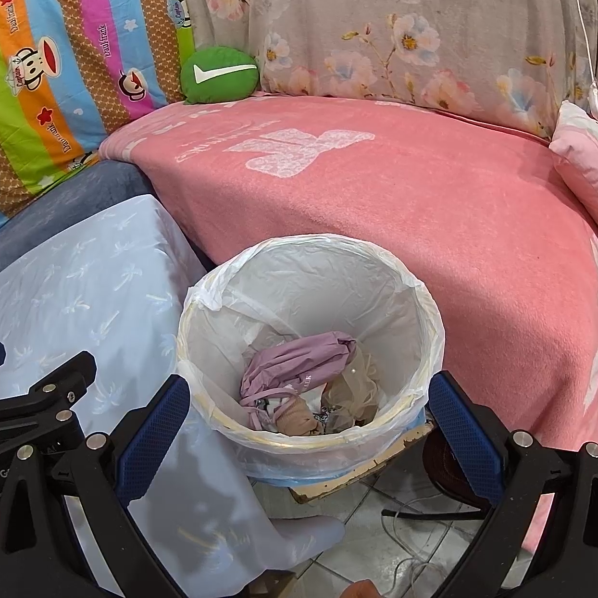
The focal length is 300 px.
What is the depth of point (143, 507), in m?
0.161
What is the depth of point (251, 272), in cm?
34.5
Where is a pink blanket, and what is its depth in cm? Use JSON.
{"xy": [475, 206], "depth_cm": 34.6}
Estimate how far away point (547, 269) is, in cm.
26.2
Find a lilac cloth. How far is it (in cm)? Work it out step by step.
Position in the image: (290, 368)
Opposite edges: (277, 346), (308, 390)
Size in the image = √((308 − 277)² + (390 − 346)²) = 54 px
Actual size ≈ 7.4 cm
Depth = focal length × actual size ÷ size in the image = 300 × 7.4 ÷ 54 = 41.1 cm
